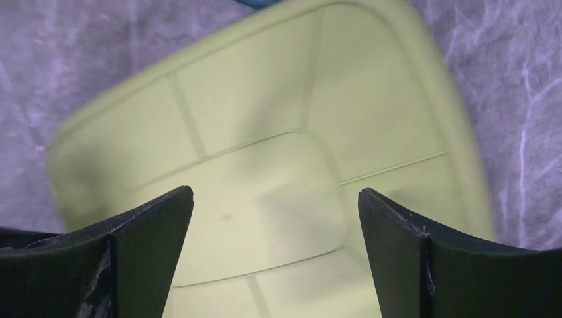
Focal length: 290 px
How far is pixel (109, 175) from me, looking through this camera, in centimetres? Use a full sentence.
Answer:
Looking through the camera, pixel (109, 175) is about 22.3 centimetres away.
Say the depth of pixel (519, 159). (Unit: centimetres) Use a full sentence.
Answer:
Relative to the camera, pixel (519, 159) sits at a depth of 22.4 centimetres.
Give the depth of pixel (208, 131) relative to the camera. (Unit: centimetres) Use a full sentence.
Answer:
Pixel (208, 131) is at a depth of 19.7 centimetres.
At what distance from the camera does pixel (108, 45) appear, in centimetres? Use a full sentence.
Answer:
From the viewpoint of this photo, pixel (108, 45) is 29.6 centimetres away.
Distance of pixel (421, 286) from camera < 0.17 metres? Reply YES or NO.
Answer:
YES
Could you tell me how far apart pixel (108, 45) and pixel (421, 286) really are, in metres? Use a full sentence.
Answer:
Pixel (108, 45) and pixel (421, 286) are 0.346 metres apart.
